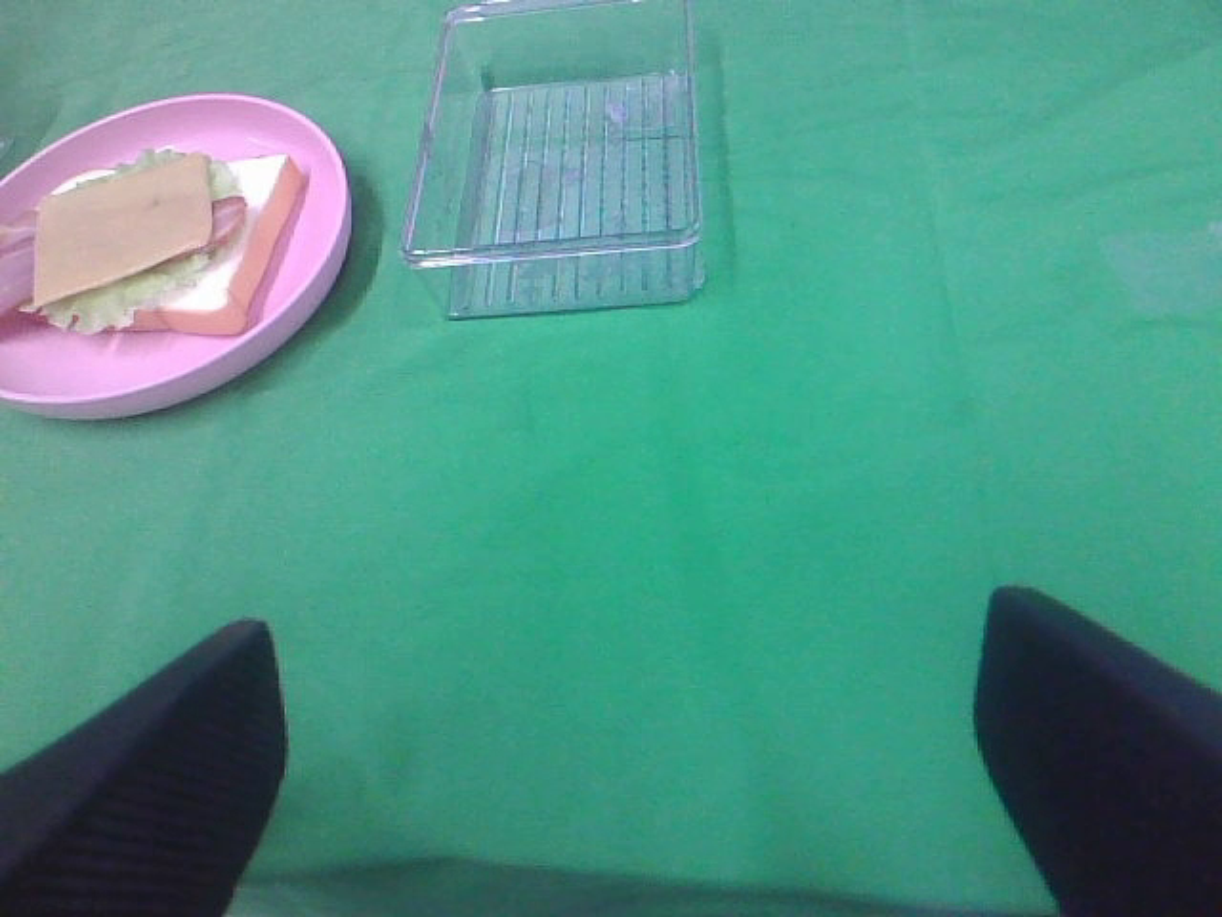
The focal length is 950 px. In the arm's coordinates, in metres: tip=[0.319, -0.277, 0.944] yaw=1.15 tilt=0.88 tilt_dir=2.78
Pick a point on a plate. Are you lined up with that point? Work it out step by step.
Plate: pixel (58, 373)
Going straight down, the gripper lands at: (639, 850)
Error right in the picture ≈ -0.265 m
Error up in the picture ≈ 0.209 m
Picture right, in the arm's axes = (cos(yaw), sin(yaw)) = (cos(1.15), sin(1.15)) = (0.408, 0.913)
Picture up, in the arm's axes = (-sin(yaw), cos(yaw)) = (-0.913, 0.408)
Move = error right × picture right + error up × picture up = -0.265 × (0.408, 0.913) + 0.209 × (-0.913, 0.408) = (-0.299, -0.157) m
New position = tip + move = (0.319, -0.277) + (-0.299, -0.157) = (0.020, -0.434) m
Distance to move = √((-0.299)² + (-0.157)²) = 0.338 m
Lined up (within 0.02 m)? 0.338 ≥ 0.02, so no
